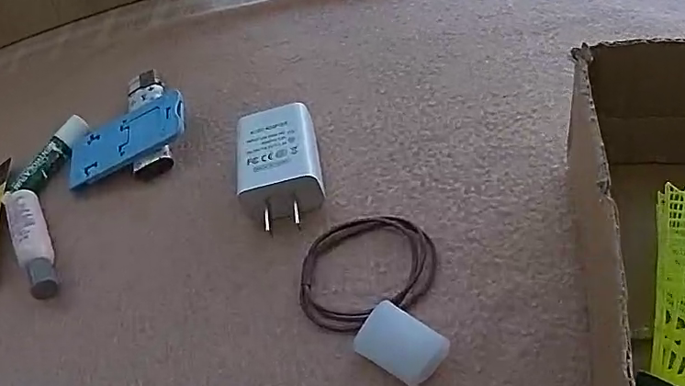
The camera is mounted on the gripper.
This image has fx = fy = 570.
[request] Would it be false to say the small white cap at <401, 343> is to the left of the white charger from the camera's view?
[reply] yes
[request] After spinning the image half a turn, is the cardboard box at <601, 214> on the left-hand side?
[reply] yes
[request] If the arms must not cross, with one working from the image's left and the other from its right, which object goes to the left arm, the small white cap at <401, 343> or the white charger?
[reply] the white charger
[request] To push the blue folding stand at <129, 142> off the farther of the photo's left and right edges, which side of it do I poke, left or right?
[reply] left
